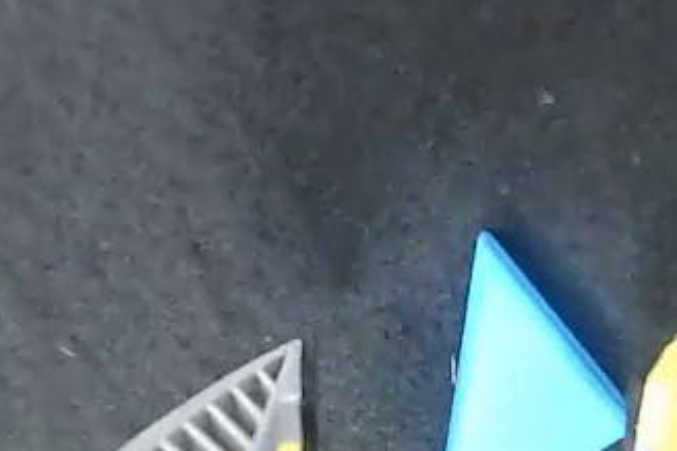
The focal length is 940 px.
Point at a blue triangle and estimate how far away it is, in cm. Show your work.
Location: (520, 406)
Edges: (454, 387), (626, 408)
Size in pixels = √((626 − 454)² + (408 − 387)²) = 173 px
Physical size ≈ 2.5 cm
Depth = focal length × physical size / size in pixels = 940 × 2.5 / 173 = 13.6 cm
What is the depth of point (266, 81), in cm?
11.9
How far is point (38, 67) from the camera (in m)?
0.120
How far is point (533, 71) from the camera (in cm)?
11.7
